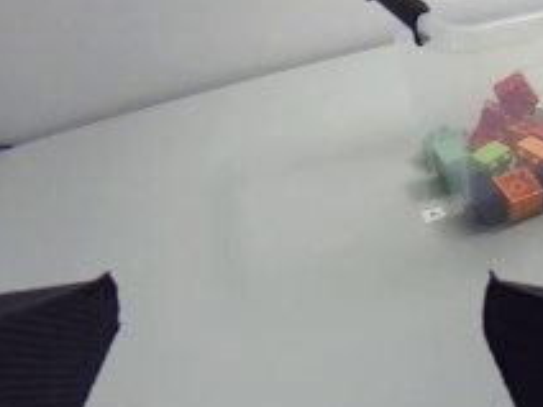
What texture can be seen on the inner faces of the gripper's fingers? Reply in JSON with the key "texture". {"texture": "ridged"}
Tell me the depth offset from the bricks seen at (539, 149) to the spot at (349, 154). about 17.9 centimetres
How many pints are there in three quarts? There are 6 pints in three quarts.
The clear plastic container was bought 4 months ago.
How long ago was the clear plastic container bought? 4 months ago
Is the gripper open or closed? It is open
camera to the spot at (139, 380) distance pls about 39.2 centimetres
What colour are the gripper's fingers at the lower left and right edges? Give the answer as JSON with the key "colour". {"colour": "black"}
